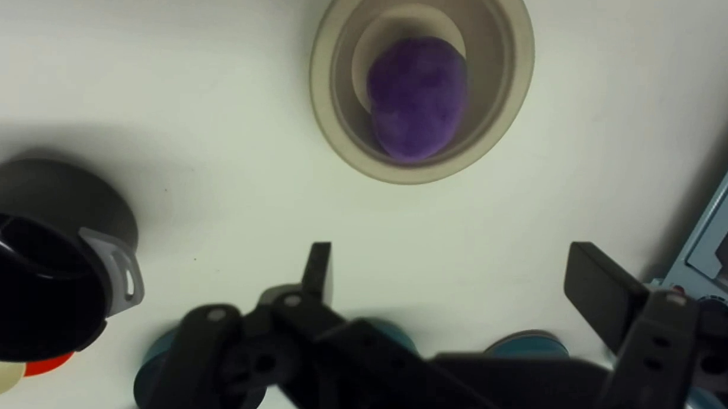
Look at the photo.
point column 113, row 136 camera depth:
12 inches
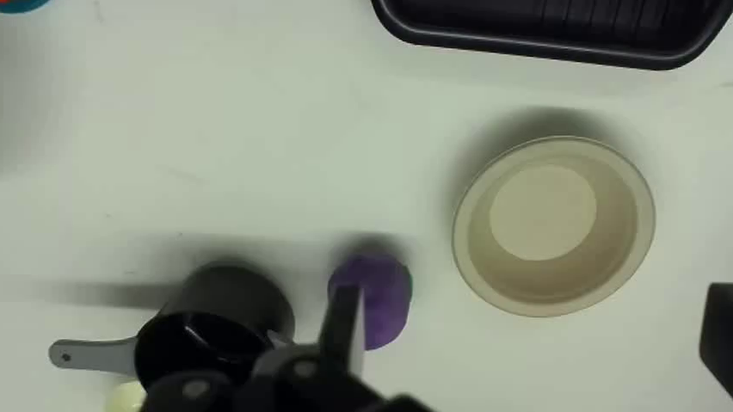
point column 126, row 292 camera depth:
22 inches
